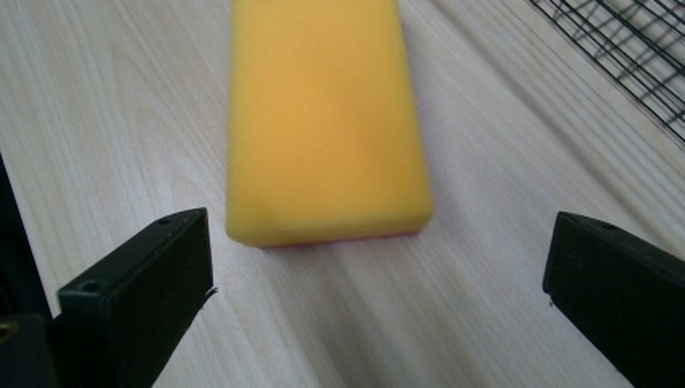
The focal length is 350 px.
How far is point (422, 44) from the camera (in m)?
0.168
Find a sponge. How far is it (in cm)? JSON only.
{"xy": [323, 122], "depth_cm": 12.5}
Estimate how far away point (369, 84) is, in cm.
12.8
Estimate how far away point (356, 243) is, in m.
0.144
